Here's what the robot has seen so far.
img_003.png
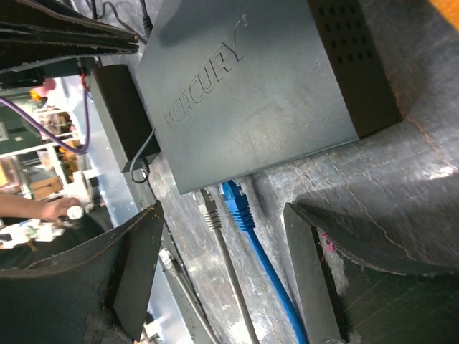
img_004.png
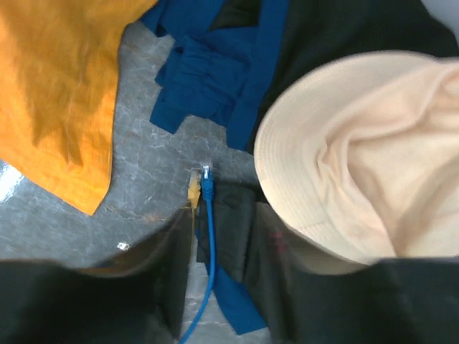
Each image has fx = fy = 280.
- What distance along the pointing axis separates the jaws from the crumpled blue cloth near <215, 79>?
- ~0.152 metres
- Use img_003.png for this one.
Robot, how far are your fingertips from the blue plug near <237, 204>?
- ~0.018 metres
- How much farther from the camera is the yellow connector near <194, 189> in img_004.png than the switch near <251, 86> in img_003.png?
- 0.208 metres
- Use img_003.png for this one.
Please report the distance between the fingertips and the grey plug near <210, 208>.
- ~0.057 metres
